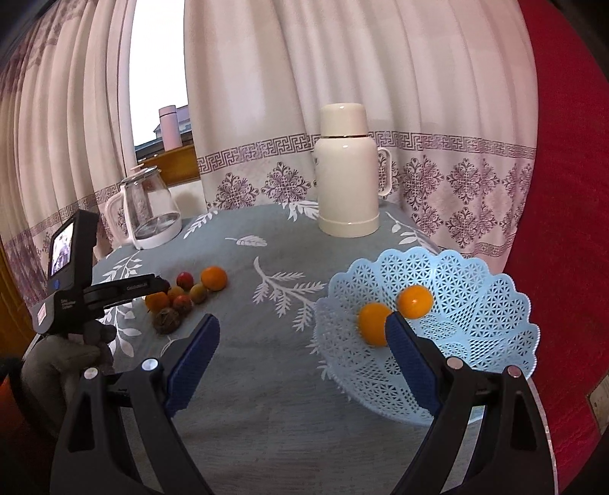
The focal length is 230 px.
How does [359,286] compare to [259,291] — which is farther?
[259,291]

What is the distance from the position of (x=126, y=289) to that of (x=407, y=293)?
0.937 feet

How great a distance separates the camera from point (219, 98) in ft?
1.73

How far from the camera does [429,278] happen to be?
0.836ft

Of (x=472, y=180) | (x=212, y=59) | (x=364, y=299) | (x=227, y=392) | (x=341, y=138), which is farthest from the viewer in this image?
(x=472, y=180)

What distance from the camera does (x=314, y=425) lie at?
0.15 metres

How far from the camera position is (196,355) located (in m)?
0.08

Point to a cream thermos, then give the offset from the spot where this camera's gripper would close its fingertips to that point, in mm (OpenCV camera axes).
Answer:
(348,171), offset (79, -172, 252)

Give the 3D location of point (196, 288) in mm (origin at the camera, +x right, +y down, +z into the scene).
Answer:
(-149, 54, 304)

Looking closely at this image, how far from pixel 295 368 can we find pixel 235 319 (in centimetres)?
10.6

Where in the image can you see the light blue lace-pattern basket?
[476, 305]

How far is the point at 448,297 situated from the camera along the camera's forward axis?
0.24 m

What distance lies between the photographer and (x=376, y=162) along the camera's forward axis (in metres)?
0.39

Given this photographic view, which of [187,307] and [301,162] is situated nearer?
[187,307]

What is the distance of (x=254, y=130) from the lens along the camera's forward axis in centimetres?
58.5

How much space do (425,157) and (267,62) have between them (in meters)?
0.55

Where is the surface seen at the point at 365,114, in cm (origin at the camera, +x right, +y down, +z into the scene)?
(11.2, -24.2, 35.5)

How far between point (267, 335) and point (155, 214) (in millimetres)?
468

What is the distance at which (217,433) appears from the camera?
14.4 centimetres
